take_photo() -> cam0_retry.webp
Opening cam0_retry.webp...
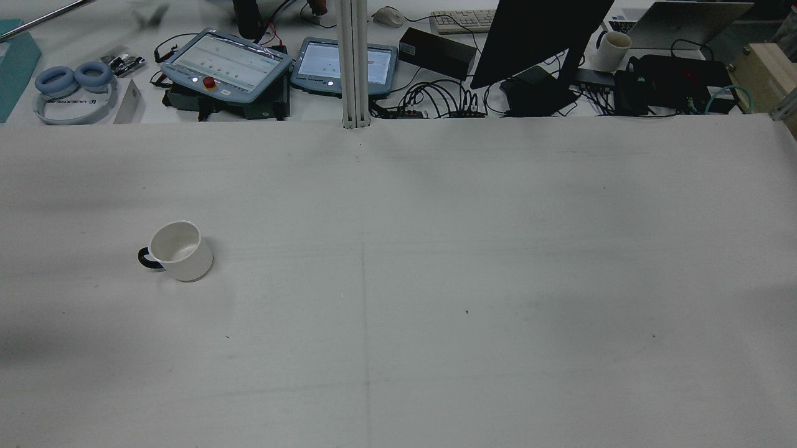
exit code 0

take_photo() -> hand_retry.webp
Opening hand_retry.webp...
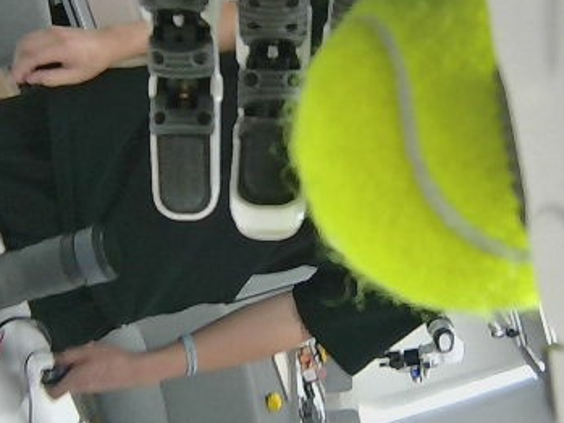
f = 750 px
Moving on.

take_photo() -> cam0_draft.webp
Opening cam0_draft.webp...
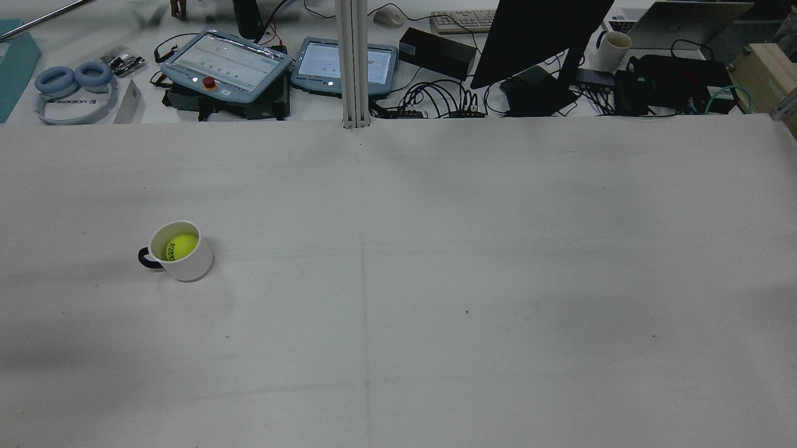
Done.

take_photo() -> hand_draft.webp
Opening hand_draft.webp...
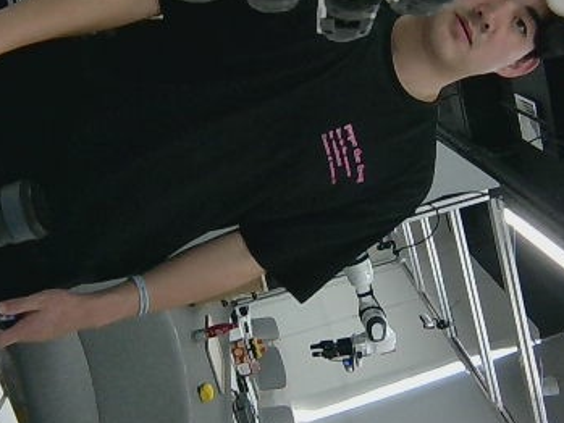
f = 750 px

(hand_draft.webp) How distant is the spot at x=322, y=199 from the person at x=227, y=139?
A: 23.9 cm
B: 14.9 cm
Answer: A: 23.9 cm
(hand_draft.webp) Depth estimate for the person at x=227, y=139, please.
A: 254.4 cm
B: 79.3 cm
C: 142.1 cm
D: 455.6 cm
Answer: C: 142.1 cm
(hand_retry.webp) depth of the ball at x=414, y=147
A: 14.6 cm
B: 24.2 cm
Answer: A: 14.6 cm
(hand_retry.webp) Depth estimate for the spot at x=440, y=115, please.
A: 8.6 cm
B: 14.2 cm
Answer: B: 14.2 cm
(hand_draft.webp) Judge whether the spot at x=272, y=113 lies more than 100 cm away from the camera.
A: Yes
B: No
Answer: A: Yes
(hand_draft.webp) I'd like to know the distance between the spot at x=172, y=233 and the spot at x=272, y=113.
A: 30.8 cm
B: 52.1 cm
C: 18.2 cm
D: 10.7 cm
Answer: A: 30.8 cm
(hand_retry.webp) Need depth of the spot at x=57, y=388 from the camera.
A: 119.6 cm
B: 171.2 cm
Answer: A: 119.6 cm
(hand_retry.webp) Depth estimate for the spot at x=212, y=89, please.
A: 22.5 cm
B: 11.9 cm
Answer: A: 22.5 cm
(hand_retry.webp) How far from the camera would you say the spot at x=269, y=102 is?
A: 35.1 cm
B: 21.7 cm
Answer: B: 21.7 cm
